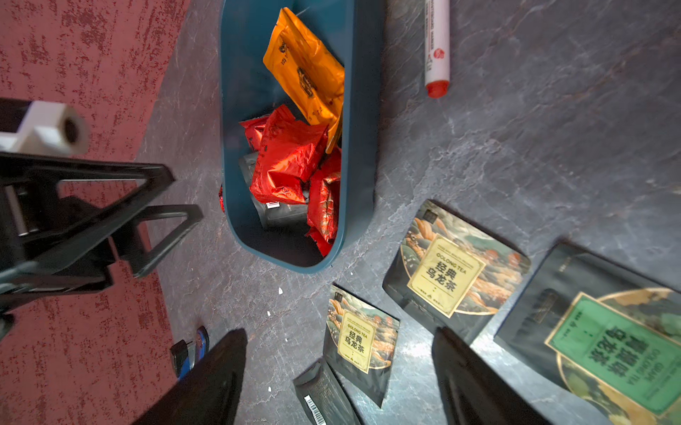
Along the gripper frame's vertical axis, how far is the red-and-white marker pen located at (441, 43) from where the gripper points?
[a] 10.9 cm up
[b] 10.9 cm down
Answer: [a] 10.9 cm up
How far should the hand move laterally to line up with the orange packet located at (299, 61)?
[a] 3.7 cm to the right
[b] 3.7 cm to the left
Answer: [b] 3.7 cm to the left
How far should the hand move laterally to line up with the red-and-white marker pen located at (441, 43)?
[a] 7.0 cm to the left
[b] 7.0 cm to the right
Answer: [b] 7.0 cm to the right
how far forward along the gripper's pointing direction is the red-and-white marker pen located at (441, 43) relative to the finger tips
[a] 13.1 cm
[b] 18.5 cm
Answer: [a] 13.1 cm
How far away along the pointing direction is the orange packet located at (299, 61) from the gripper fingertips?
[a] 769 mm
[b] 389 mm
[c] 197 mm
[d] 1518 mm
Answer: [c] 197 mm
